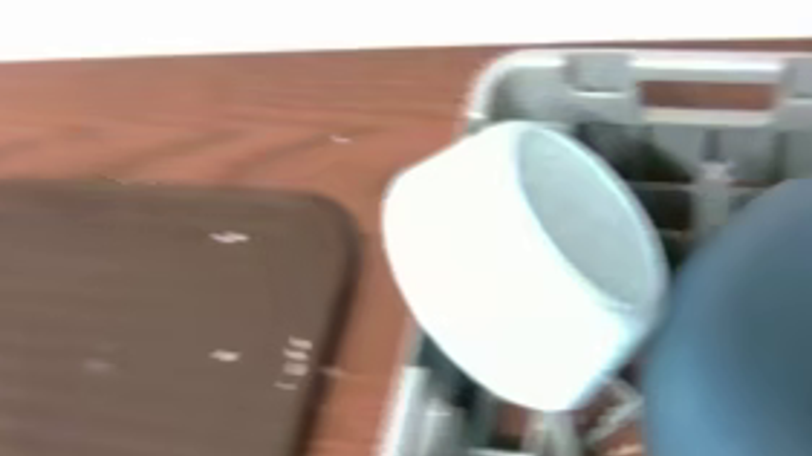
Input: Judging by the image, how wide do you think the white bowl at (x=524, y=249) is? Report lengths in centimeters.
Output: 10.6 cm
